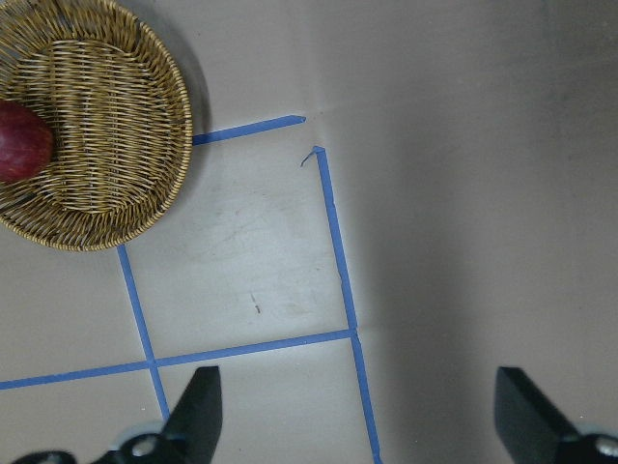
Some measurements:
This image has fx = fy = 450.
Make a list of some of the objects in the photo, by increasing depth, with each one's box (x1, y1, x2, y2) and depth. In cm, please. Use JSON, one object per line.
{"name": "red apple", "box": [0, 100, 53, 183], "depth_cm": 42.1}
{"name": "wicker basket", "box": [0, 0, 192, 250], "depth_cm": 45.8}
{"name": "blue tape", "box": [193, 115, 306, 145], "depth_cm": 45.8}
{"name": "blue tape", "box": [157, 330, 351, 366], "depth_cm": 50.3}
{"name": "blue tape", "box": [117, 245, 170, 420], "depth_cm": 52.0}
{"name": "blue tape", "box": [0, 362, 148, 391], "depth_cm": 52.2}

